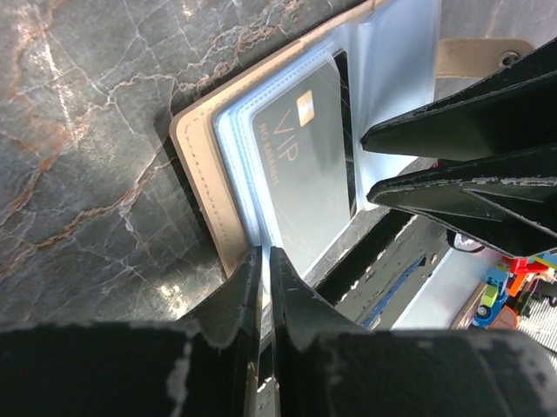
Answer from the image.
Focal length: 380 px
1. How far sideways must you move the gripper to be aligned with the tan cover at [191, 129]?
left by 2 cm
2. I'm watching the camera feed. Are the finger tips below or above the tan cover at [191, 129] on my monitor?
below
